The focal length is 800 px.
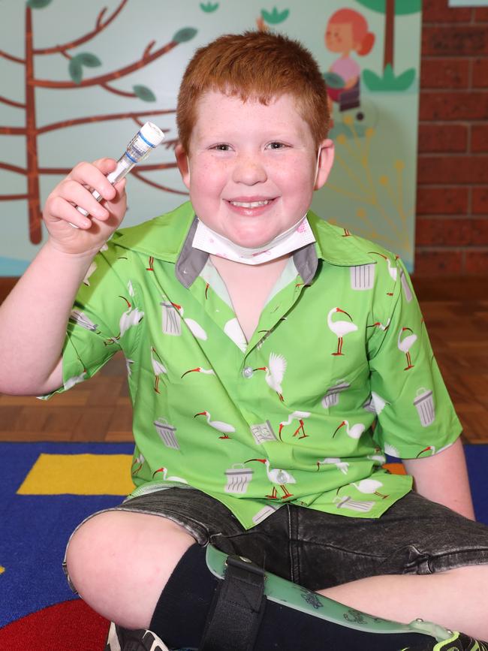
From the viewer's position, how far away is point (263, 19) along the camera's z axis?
2189mm

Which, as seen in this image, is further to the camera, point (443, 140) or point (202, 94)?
point (443, 140)

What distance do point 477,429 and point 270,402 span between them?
75cm

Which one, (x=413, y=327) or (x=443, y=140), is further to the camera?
(x=443, y=140)

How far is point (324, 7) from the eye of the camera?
2184 millimetres

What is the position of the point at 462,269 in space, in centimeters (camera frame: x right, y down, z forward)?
(68, -18, 250)

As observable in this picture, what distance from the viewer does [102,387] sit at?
169cm

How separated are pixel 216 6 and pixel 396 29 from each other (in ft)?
1.64

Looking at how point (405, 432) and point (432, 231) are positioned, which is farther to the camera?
point (432, 231)

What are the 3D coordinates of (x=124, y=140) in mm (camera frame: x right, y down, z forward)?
(-332, -514, 2225)

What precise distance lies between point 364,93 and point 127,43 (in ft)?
2.19

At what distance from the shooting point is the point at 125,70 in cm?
220

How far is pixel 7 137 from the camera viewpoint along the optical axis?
7.30 feet

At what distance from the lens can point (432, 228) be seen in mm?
2467

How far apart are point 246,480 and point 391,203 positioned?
1.66 meters

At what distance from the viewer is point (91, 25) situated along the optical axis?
7.13ft

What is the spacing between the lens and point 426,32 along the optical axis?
2326 mm

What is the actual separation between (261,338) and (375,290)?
13cm

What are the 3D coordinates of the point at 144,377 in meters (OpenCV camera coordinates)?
(-0.10, 0.05, 0.84)

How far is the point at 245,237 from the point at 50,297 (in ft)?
0.65

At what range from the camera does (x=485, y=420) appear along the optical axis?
1461 mm
